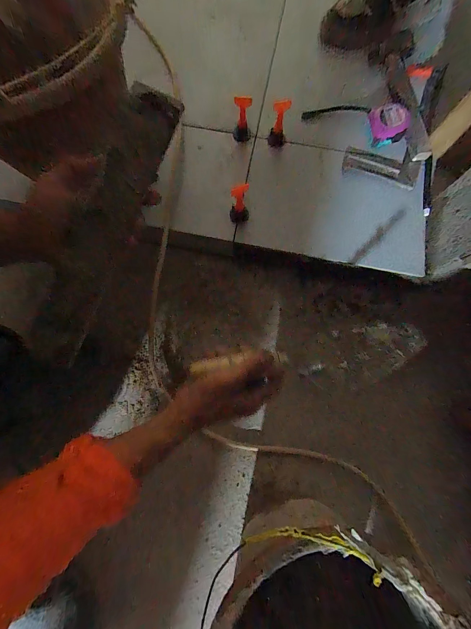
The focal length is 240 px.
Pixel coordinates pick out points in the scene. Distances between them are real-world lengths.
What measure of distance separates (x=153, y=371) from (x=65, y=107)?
1.277ft

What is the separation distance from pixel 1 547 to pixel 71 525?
4.4cm

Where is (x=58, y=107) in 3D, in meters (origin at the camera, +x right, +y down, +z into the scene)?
(-0.187, -0.219, 0.257)

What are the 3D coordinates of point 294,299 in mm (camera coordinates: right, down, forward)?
(118, -29, 491)

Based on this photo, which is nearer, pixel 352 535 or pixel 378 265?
pixel 352 535

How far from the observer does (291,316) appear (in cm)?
49.5

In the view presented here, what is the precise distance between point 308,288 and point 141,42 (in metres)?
0.635

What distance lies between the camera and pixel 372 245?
0.429m

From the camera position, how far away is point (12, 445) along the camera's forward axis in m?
0.385

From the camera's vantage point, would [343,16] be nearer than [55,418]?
No

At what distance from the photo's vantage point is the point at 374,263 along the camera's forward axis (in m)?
0.422

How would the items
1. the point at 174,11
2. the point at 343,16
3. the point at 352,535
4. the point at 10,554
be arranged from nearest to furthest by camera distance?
1. the point at 10,554
2. the point at 352,535
3. the point at 343,16
4. the point at 174,11

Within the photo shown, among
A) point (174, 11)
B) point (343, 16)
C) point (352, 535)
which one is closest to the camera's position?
point (352, 535)

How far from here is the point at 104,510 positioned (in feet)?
0.721

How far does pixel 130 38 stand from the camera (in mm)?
508

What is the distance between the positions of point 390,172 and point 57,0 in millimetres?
570

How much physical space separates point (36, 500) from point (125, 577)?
1.047 feet

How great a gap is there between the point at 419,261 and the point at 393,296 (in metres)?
0.077

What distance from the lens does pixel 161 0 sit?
62.2 cm

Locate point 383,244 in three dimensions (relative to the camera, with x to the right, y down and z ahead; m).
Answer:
(0.260, -0.123, 0.428)

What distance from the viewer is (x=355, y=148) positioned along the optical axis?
1.498 ft

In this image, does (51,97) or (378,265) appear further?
(378,265)

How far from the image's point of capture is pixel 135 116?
26.6 centimetres
